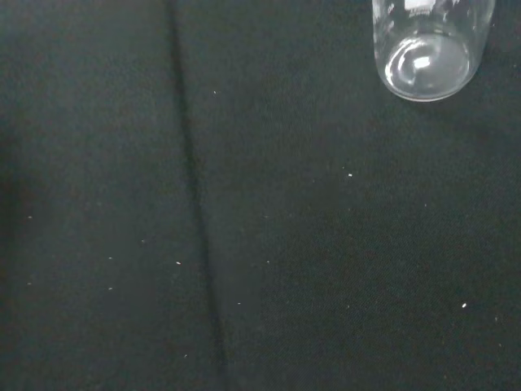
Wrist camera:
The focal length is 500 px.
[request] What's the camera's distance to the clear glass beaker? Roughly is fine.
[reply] 9 in
